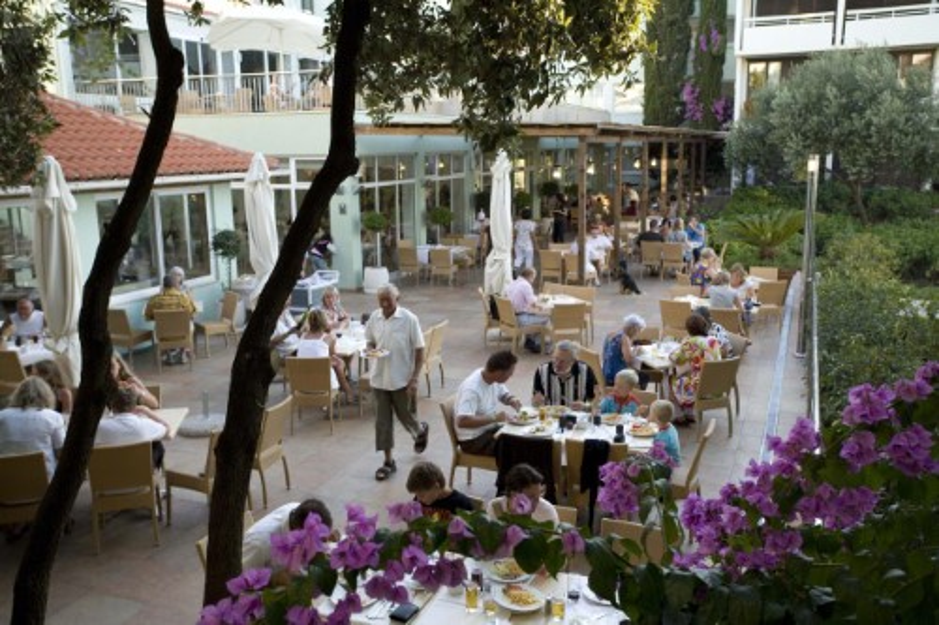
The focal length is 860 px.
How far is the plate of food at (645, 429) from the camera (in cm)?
731.6
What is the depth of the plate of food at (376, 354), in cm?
849.2
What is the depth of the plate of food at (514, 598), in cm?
457.4
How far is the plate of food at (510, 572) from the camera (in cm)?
477.3
